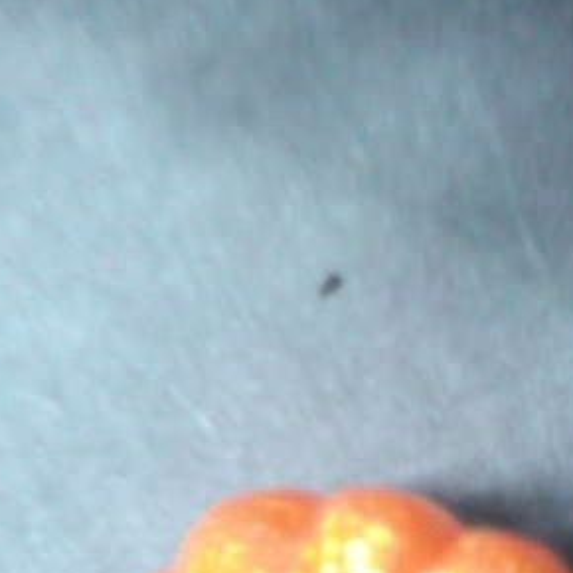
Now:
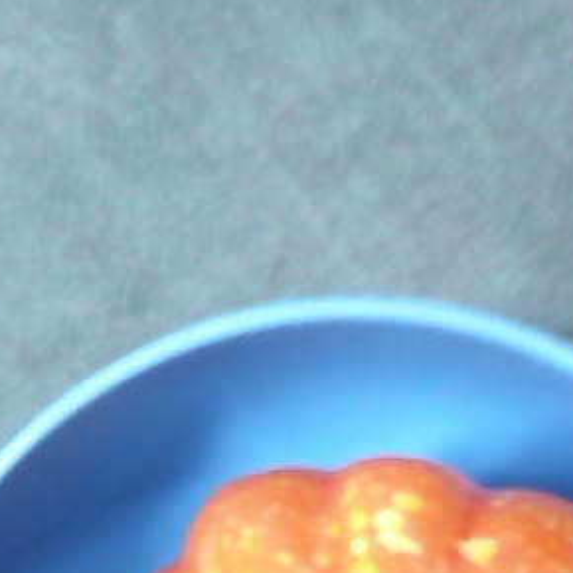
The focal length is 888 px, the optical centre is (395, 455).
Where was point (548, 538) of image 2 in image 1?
moved
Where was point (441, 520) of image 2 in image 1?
moved
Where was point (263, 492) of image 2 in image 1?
moved
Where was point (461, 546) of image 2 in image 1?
moved
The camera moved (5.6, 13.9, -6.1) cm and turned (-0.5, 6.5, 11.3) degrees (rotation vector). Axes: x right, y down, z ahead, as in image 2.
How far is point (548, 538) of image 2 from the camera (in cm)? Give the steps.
In image 1: it moved, so can't triangulate
Depth ~ 9.8 cm
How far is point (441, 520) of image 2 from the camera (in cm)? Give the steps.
In image 1: it moved, so can't triangulate
Depth ~ 9.8 cm
